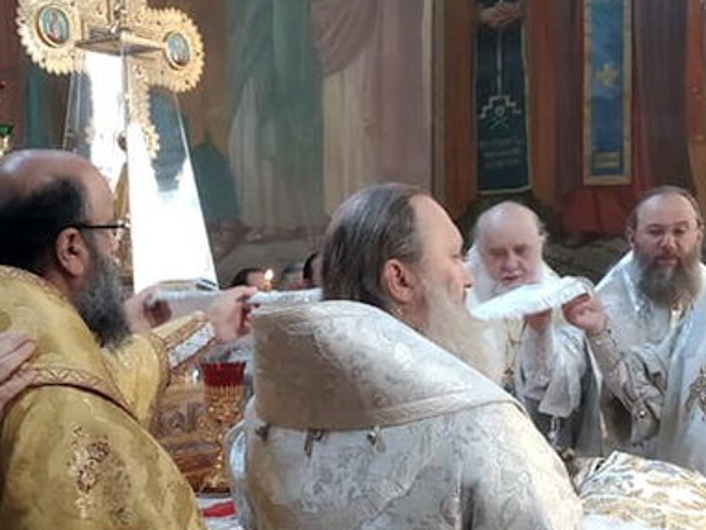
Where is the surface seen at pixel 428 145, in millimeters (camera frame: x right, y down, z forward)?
(744, -1183, 10982)

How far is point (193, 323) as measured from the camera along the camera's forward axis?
2.47 meters

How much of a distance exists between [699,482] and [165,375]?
3.46 ft

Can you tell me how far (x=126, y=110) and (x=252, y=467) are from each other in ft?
10.5

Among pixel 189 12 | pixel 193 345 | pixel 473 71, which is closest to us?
pixel 193 345

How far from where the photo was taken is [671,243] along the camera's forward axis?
4338 mm

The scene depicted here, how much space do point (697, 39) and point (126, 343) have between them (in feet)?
27.3

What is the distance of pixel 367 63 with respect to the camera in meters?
10.5

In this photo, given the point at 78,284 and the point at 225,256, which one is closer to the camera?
the point at 78,284

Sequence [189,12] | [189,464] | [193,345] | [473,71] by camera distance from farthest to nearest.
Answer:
[473,71], [189,12], [189,464], [193,345]

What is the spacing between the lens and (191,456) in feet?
10.3

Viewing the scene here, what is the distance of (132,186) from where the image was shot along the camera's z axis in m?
4.78

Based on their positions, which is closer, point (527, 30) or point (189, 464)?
point (189, 464)

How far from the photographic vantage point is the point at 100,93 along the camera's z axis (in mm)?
4763

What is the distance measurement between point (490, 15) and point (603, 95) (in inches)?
57.1

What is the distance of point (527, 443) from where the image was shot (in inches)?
61.4

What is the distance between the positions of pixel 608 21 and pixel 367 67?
2189 mm

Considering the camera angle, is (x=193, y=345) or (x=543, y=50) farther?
(x=543, y=50)

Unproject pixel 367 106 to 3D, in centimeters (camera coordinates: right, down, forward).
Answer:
(13, -150, 1046)

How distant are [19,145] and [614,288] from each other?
441cm

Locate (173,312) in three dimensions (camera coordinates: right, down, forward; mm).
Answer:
(-461, 121, 2776)

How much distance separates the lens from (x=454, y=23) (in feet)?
35.8

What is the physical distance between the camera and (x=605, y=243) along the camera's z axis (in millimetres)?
9943
